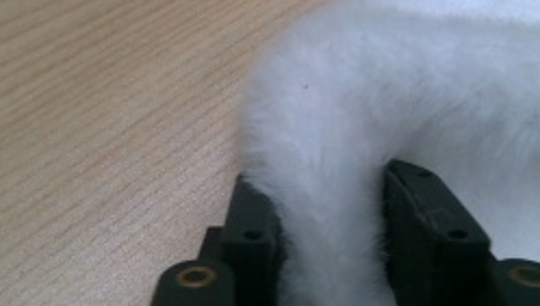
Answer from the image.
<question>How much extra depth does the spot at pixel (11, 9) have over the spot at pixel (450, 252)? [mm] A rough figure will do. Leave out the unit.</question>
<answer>51</answer>
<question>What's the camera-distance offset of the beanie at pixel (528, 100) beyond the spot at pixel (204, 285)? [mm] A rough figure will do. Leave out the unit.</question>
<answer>38</answer>
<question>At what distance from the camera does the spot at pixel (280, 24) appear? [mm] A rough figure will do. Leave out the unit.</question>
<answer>125</answer>
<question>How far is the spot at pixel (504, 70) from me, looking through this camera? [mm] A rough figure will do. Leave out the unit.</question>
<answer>108</answer>
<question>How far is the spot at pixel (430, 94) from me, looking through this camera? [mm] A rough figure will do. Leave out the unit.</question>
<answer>105</answer>
